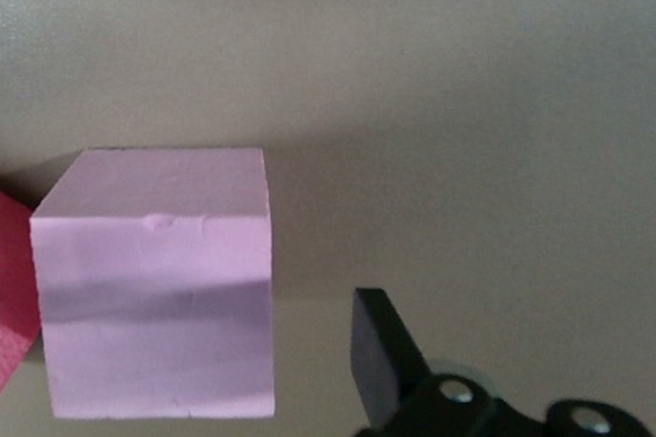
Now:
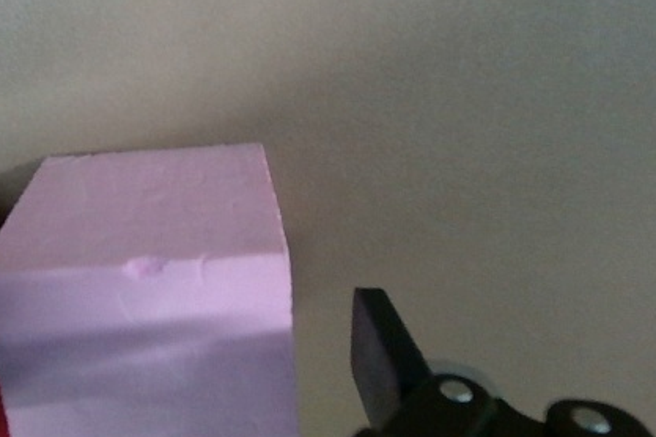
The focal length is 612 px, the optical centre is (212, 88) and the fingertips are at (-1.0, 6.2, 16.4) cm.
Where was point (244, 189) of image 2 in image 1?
[242, 176]
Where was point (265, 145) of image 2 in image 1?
[264, 150]
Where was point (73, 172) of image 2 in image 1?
[106, 159]
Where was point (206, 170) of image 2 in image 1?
[214, 163]
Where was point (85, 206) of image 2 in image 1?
[115, 181]
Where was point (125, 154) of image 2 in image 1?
[149, 150]
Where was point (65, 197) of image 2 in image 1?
[99, 175]
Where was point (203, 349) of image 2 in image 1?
[200, 291]
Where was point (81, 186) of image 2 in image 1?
[112, 168]
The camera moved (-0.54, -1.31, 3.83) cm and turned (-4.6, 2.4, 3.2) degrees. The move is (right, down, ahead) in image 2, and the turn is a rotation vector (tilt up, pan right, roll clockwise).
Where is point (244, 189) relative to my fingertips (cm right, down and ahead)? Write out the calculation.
Same point in image 1: (242, 176)
Lens distortion: small
Without the rotation = (242, 176) rotated by (4.6, -2.4, -3.2) degrees = (220, 125)
Parallax in y = 125 - 189 = -64 px
Pixels from centre = 125 - 88 = 37 px
Depth = (focal length * move down - pixels from centre * move ahead) / parallax = (612 * (-1.31) - 37 * 3.83) / (-64) = (-801.72 - 141.71) / (-64) = -943.43 / (-64) = 14.7 cm
Right of the camera = (x - centre x) * depth / focal length = (244 - 212) * 14.7 / 612 = 0.8 cm
Down from the camera = (y - centre y) * depth / focal length = (189 - 88) * 14.7 / 612 = 2.4 cm
From the fingertips = (right, down, depth) - fingertips = (0.8, 2.4, 14.7) - (-1.0, 6.2, 16.4) = (1.8, -3.8, -1.7) cm
Would the fingertips close on that exact spot? no
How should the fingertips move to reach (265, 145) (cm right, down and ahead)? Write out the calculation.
Same point in image 1: (264, 150)
Lens distortion: small
Without the rotation = (264, 150) rotated by (4.6, -2.4, -3.2) degrees = (240, 98)
Parallax in y = 98 - 145 = -47 px
Pixels from centre = 98 - 88 = 10 px
Depth = (focal length * move down - pixels from centre * move ahead) / parallax = (612 * (-1.31) - 10 * 3.83) / (-47) = (-801.72 - 38.3) / (-47) = -840.02 / (-47) = 17.9 cm
Right of the camera = (x - centre x) * depth / focal length = (265 - 212) * 17.9 / 612 = 1.6 cm
Down from the camera = (y - centre y) * depth / focal length = (145 - 88) * 17.9 / 612 = 1.7 cm
From the fingertips = (right, down, depth) - fingertips = (1.6, 1.7, 17.9) - (-1.0, 6.2, 16.4) = (2.6, -4.5, 1.5) cm
Would the fingertips close on that exact spot? no
